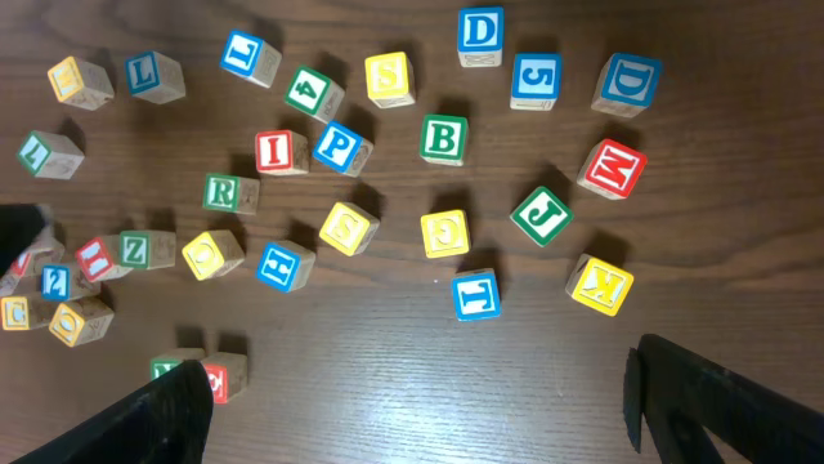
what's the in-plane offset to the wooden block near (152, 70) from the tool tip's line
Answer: Adjust 21.0 cm left and 5.0 cm up.
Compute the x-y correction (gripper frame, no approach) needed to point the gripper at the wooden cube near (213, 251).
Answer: It's 15.6 cm left and 8.1 cm down.
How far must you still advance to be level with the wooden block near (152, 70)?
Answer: The wooden block near (152, 70): 28.6 cm.
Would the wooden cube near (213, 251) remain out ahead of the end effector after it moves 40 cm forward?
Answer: No
